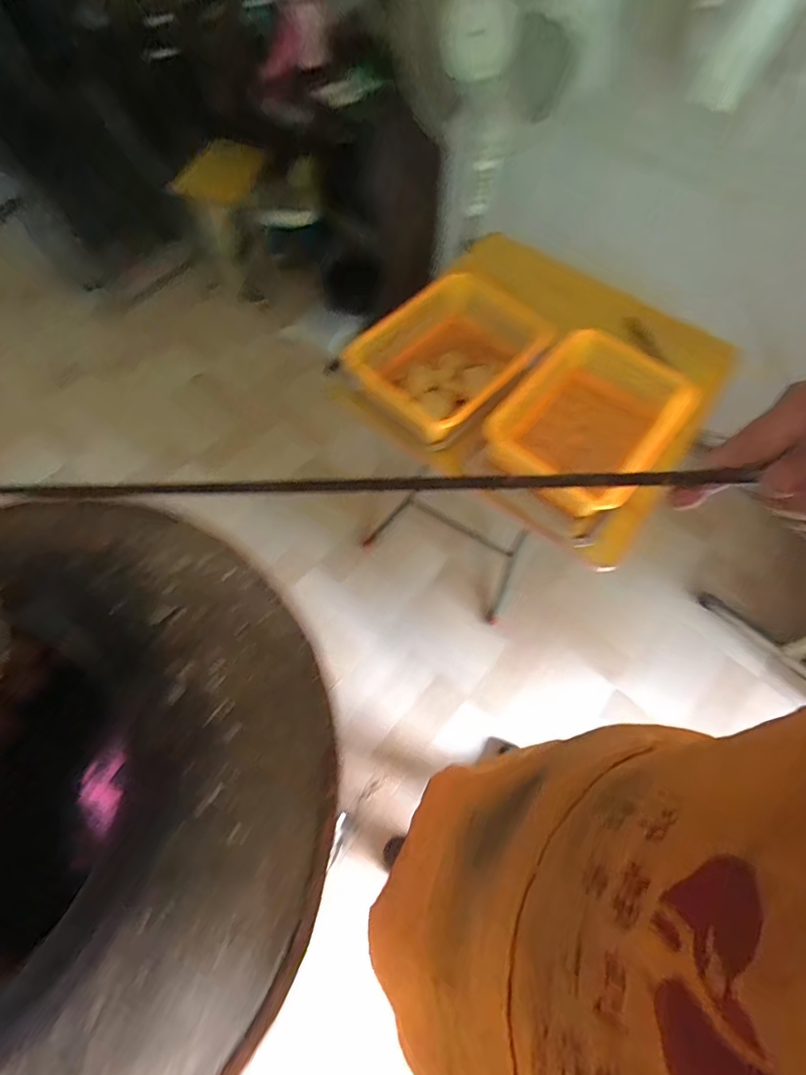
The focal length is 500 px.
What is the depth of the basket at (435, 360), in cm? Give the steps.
Edge pixels: (504, 291), (383, 412)
True size: about 34.9 cm
Size in pixels = sqrt((504 - 383)^2 + (412 - 291)^2) = 171 px
Depth = focal length * true size / size in pixels = 500 * 34.9 / 171 = 102.0 cm
